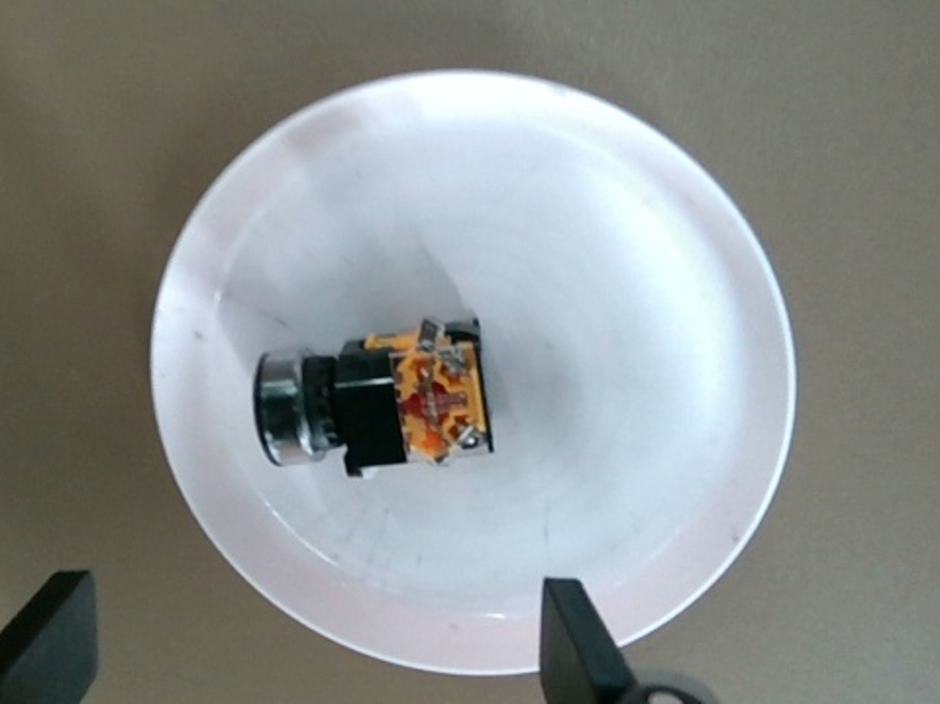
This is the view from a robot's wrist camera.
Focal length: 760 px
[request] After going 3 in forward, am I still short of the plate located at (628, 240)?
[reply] no
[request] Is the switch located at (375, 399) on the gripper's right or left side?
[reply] right
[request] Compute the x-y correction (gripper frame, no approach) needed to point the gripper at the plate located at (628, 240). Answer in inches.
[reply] right 3.2 in, up 3.0 in
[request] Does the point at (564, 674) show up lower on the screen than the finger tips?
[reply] yes
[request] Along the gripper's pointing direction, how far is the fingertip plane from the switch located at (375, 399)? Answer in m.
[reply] ~0.051 m
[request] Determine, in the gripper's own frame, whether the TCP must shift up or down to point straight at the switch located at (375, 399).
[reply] up
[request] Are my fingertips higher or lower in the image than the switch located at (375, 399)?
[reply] lower
